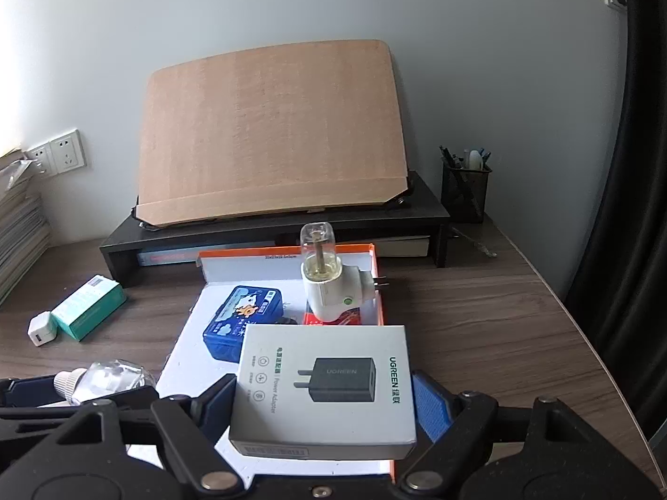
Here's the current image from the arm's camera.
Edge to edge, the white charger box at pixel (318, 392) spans 6.7 cm.
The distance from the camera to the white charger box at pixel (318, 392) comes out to 12.7 cm.
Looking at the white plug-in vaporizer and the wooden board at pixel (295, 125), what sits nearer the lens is the white plug-in vaporizer.
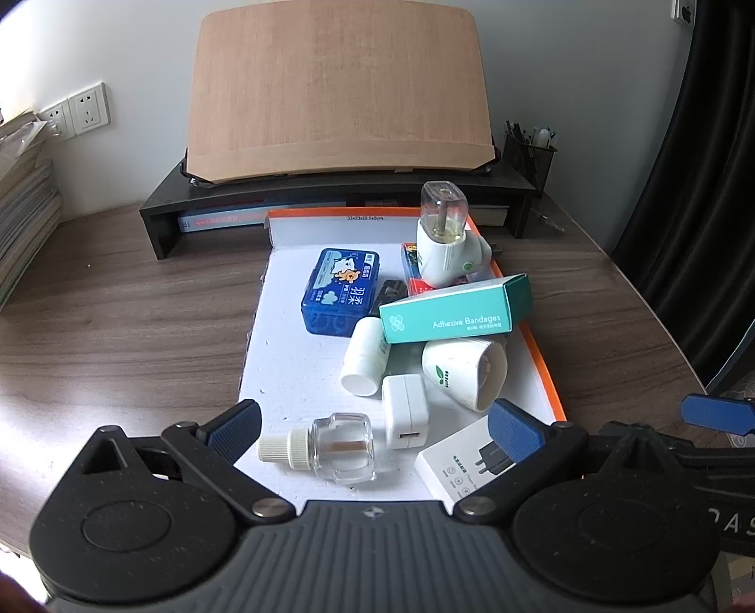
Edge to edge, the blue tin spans 6.0 cm.
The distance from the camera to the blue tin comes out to 30.0 cm.
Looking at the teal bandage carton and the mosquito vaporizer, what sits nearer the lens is the teal bandage carton.
